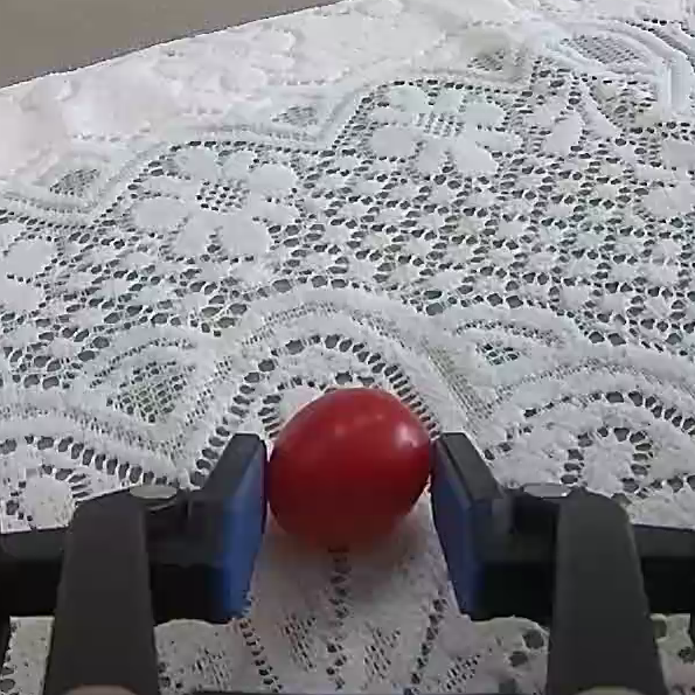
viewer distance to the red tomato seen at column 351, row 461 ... 146 millimeters.
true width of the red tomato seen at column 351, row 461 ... 32 millimeters.
